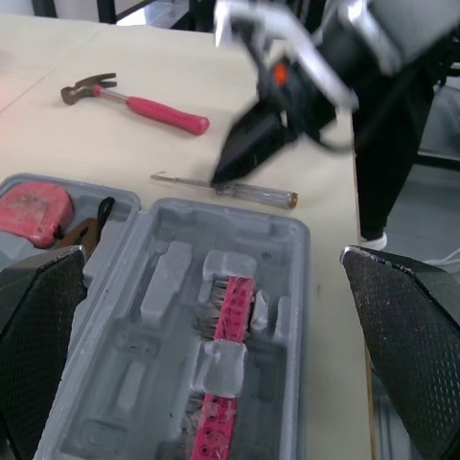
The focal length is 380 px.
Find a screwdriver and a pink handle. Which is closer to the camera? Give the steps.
Screwdriver: pixel (280, 198), depth: about 32.4 cm
Pink handle: pixel (193, 124), depth: about 40.2 cm
Comparison: 32.4 < 40.2
Closer: screwdriver
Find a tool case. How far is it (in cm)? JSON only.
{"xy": [139, 356], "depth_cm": 21.7}
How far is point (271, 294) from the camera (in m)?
0.243
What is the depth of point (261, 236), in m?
0.281
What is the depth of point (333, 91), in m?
0.248
